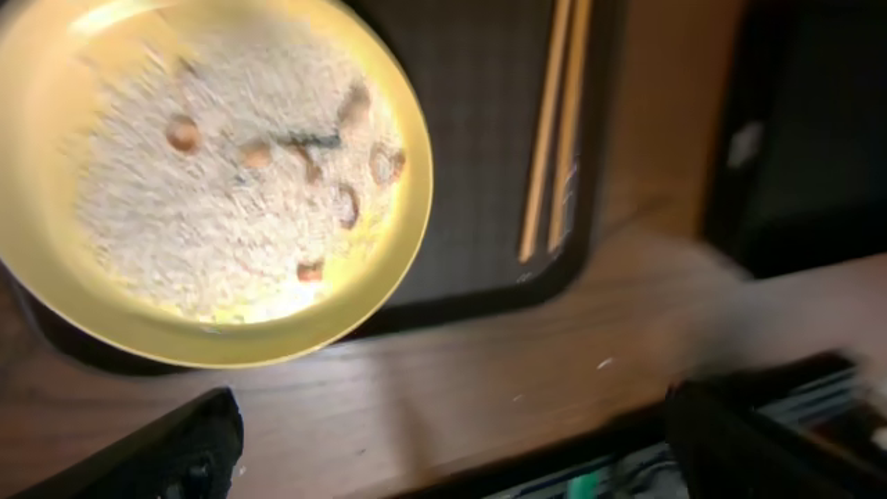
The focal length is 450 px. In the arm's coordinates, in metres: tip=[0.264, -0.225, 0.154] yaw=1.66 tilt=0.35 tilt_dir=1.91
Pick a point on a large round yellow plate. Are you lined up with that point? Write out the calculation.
Large round yellow plate: pixel (50, 27)
Spot straight below the gripper: (344, 209)
Offset right in the image ~ -0.104 m
Offset up in the image ~ 0.082 m
Image right, in the arm's axes = (cos(yaw), sin(yaw)) = (cos(1.66), sin(1.66)) = (-0.089, 0.996)
Image up, in the arm's axes = (-sin(yaw), cos(yaw)) = (-0.996, -0.089)
Move = offset right * image right + offset up * image up = -0.104 * (-0.089, 0.996) + 0.082 * (-0.996, -0.089) = (-0.072, -0.111) m
Goal = tip + move = (0.264, -0.225) + (-0.072, -0.111) = (0.192, -0.336) m
Length of the move = sqrt((-0.072)**2 + (-0.111)**2) = 0.132 m
Lined up (within 0.02 m)? 0.132 >= 0.02, so no
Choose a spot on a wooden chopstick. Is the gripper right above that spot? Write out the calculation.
Wooden chopstick: pixel (543, 111)
Spot straight below the gripper: (344, 209)
Offset right in the image ~ 0.116 m
Offset up in the image ~ 0.047 m
Image right, in the arm's axes = (cos(yaw), sin(yaw)) = (cos(1.66), sin(1.66)) = (-0.089, 0.996)
Image up, in the arm's axes = (-sin(yaw), cos(yaw)) = (-0.996, -0.089)
Move = offset right * image right + offset up * image up = 0.116 * (-0.089, 0.996) + 0.047 * (-0.996, -0.089) = (-0.057, 0.111) m
Goal = tip + move = (0.264, -0.225) + (-0.057, 0.111) = (0.207, -0.114) m
Length of the move = sqrt((-0.057)**2 + 0.111**2) = 0.125 m
Lined up (within 0.02 m)? 0.125 >= 0.02, so no
